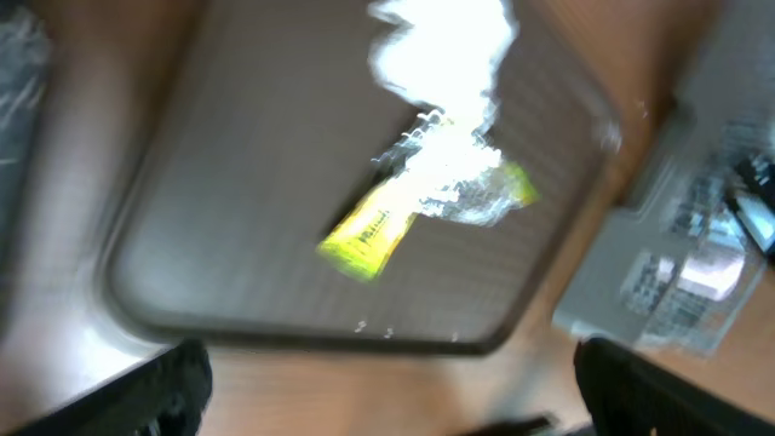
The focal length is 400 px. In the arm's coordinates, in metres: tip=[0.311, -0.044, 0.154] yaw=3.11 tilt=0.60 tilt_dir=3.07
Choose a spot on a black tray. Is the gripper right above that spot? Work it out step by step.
Black tray: pixel (281, 121)
Going straight down, the gripper lands at: (220, 163)
Offset right in the picture: about 0.036 m
Offset up in the picture: about 0.019 m
Picture right, in the arm's axes = (cos(yaw), sin(yaw)) = (cos(3.11), sin(3.11)) = (-1.000, 0.032)
Picture up, in the arm's axes = (-sin(yaw), cos(yaw)) = (-0.032, -1.000)
Move = offset right * picture right + offset up * picture up = 0.036 * (-1.000, 0.032) + 0.019 * (-0.032, -1.000) = (-0.037, -0.018) m
Goal = tip + move = (0.311, -0.044) + (-0.037, -0.018) = (0.274, -0.062) m
Length of the move = sqrt((-0.037)^2 + (-0.018)^2) = 0.041 m
Lined up (within 0.02 m)? 0.041 >= 0.02, so no
